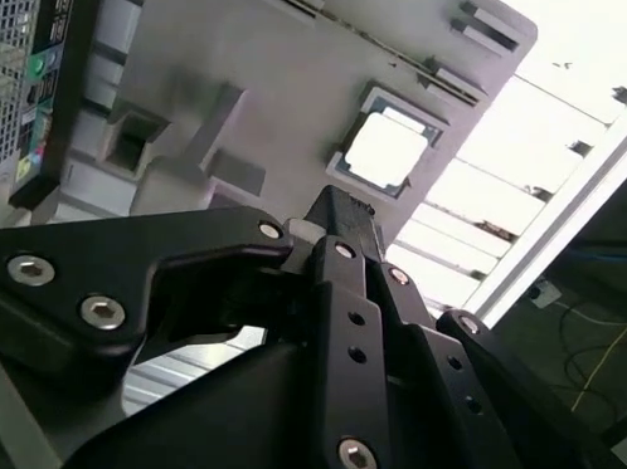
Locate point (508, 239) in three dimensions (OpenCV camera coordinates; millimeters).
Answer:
(148, 4, 382)

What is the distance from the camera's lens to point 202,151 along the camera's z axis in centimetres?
23.0

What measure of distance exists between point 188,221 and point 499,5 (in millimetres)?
262

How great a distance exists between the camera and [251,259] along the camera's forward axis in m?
0.110

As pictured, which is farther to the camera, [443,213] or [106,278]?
[443,213]

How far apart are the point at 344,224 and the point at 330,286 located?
1.86 inches

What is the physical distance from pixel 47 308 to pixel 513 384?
0.295 ft

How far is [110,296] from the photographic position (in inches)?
2.97

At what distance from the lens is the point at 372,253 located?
0.142 meters

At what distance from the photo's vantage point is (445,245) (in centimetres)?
38.4

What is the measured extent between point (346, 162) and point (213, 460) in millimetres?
281

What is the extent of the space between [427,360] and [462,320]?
3.2 centimetres

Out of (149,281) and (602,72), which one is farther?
(602,72)

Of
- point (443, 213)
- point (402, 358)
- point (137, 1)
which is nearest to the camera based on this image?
point (402, 358)

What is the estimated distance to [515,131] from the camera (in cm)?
33.5

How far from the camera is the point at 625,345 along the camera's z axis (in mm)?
1483

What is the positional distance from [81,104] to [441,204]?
0.259 m

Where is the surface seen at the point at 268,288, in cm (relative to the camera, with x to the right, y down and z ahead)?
(-1.0, 1.3, 11.5)

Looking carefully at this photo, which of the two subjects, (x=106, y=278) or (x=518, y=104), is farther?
(x=518, y=104)

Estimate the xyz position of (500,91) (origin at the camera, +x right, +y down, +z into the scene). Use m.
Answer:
(0.118, -0.090, 0.315)

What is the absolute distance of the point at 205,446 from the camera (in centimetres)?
6.5

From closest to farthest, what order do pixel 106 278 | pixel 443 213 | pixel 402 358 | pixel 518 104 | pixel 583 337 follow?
pixel 106 278 → pixel 402 358 → pixel 518 104 → pixel 443 213 → pixel 583 337

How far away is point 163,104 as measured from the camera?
1.068 ft
